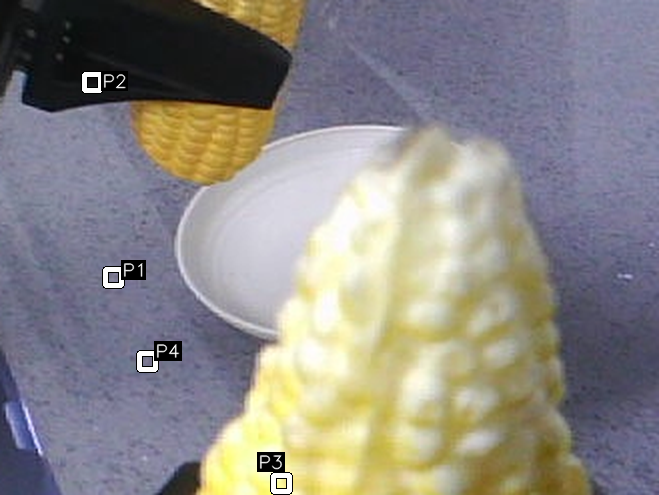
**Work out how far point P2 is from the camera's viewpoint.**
29.0 cm

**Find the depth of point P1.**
62.7 cm

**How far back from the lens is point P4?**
56.1 cm

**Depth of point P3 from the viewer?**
7.9 cm

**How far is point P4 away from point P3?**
49.4 cm

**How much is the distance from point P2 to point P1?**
35.0 cm

